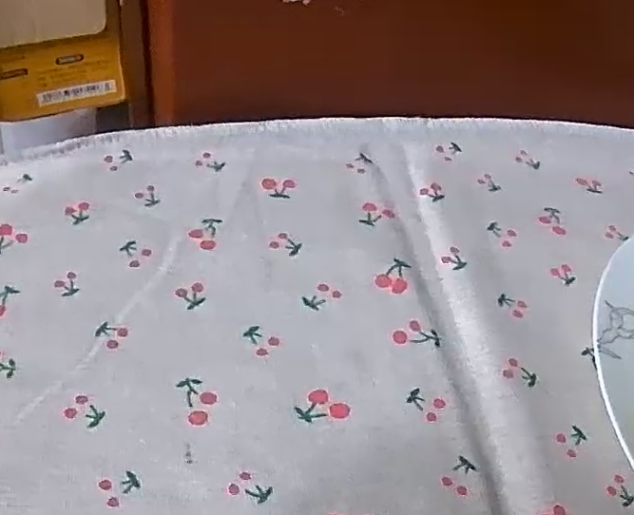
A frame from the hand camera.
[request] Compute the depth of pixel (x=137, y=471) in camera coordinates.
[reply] Roughly 0.207 m.
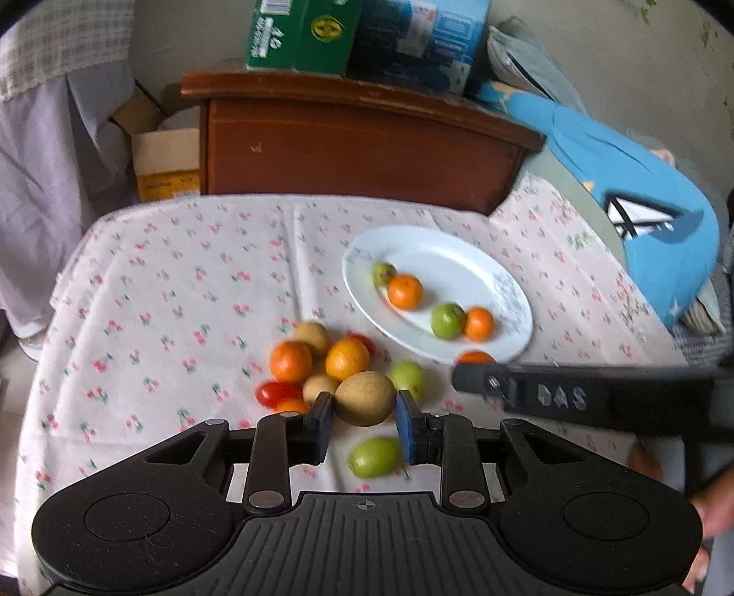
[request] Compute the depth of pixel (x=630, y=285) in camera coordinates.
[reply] Roughly 0.304 m.
